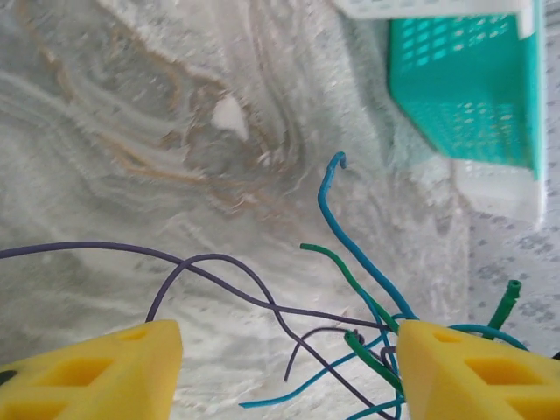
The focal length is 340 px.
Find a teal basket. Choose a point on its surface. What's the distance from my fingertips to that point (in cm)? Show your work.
Where the fingertips would meet: pixel (289, 339), depth: about 9.3 cm
Teal basket: pixel (464, 73), depth: about 24.8 cm
Ahead = object depth - fingertip depth = 24.8 - 9.3 = 15.5 cm
Right of the fingertips: about 13.0 cm
Down from the fingertips: about -13.5 cm
Straight-line distance = sqrt(ahead^2 + right^2 + down^2) = sqrt(15.5^2 + 13.0^2 + (-13.5)^2) = 24.3 cm
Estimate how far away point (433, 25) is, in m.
0.268
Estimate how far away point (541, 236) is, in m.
0.601
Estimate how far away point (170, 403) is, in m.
0.088
